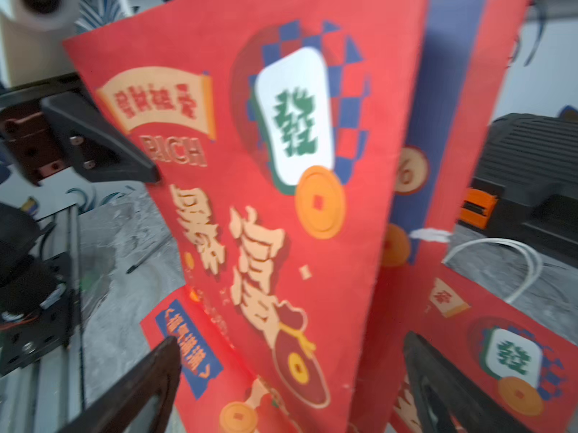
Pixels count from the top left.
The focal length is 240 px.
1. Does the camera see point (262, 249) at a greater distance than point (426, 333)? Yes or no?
no
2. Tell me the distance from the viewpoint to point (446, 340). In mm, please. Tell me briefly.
242mm.
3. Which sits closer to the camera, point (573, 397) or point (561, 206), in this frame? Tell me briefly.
Looks like point (573, 397).
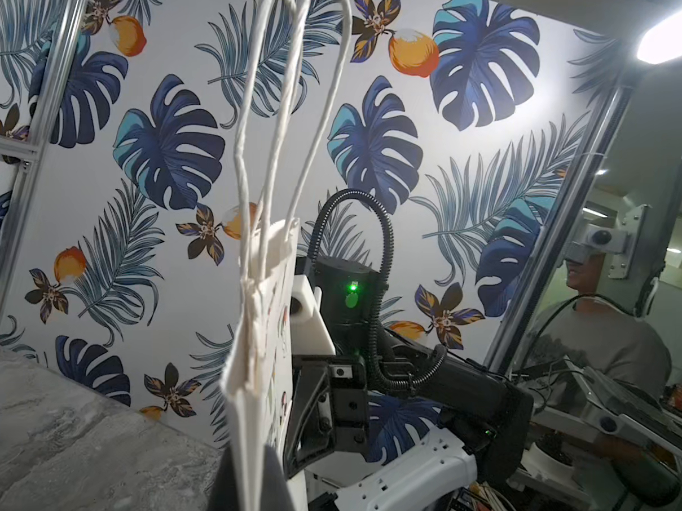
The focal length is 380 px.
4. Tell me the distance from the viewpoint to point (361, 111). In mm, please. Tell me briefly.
759mm.
